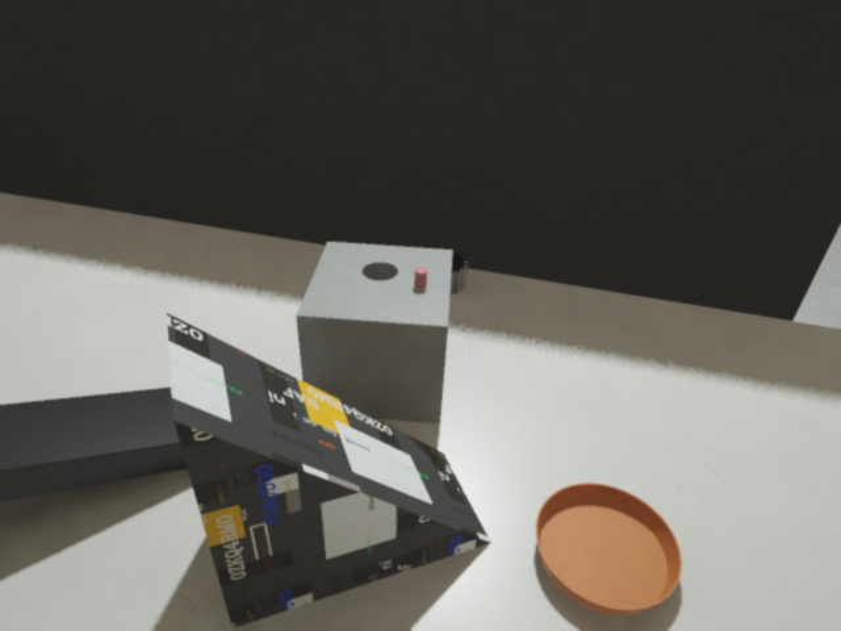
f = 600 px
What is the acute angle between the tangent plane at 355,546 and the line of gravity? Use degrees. 0
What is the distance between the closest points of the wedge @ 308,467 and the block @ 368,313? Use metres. 0.024
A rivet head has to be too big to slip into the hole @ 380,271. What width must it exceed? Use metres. 0.023
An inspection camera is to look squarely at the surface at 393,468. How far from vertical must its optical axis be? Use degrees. 45
